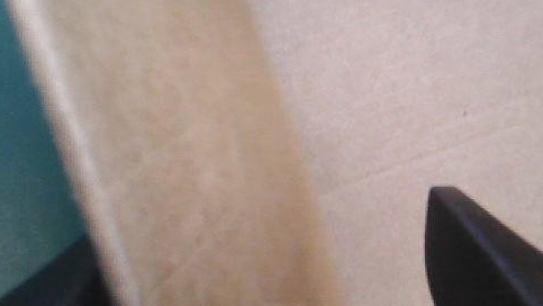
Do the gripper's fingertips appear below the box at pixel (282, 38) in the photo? Yes.
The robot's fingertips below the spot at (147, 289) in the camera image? No.
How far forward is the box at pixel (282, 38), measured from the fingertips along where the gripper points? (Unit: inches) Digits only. 3
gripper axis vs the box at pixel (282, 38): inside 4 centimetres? Yes.
